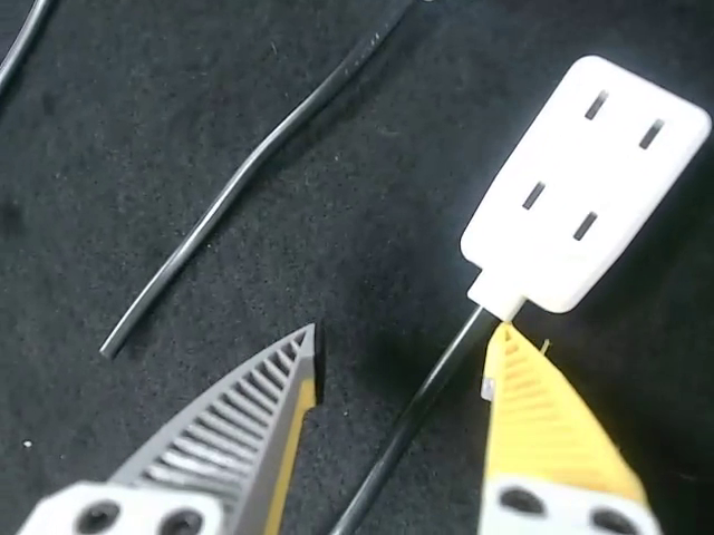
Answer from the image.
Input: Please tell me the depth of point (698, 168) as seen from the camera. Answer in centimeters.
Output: 11.6 cm
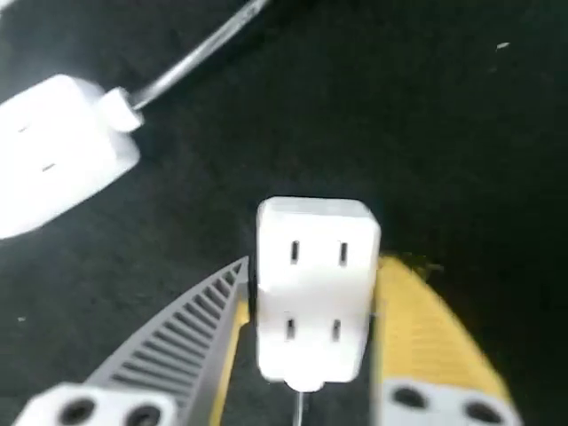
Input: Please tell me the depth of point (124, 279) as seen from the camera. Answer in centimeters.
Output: 13.5 cm
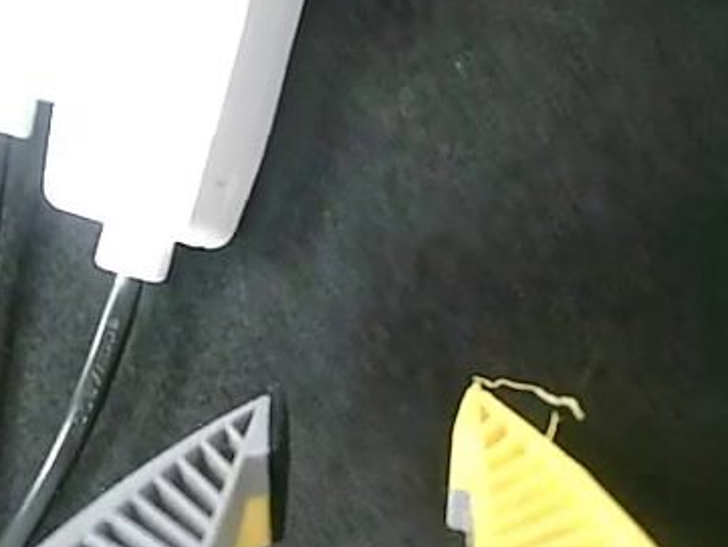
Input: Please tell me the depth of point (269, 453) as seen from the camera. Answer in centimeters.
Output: 11.4 cm
